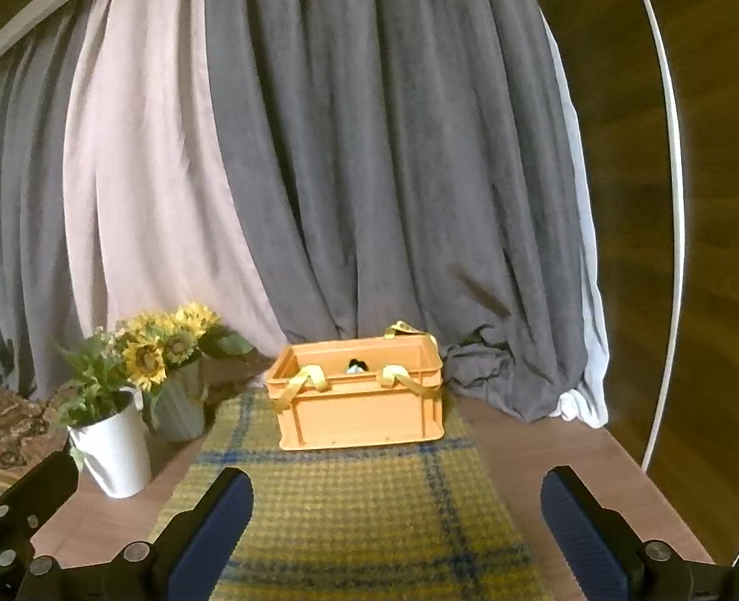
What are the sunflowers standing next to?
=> The sunflowers are next to a leafy green plant in a white pot.
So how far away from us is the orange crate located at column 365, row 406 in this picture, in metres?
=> 0.622 m
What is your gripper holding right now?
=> Nothing, it's empty
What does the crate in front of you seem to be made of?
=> Hard plastic
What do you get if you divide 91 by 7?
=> Dividing 91 by 7 gives 13.
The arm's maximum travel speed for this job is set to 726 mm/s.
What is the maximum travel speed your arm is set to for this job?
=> My arm's maximum travel speed is set to 726 mm/s.
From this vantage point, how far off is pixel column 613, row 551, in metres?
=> 0.057 m
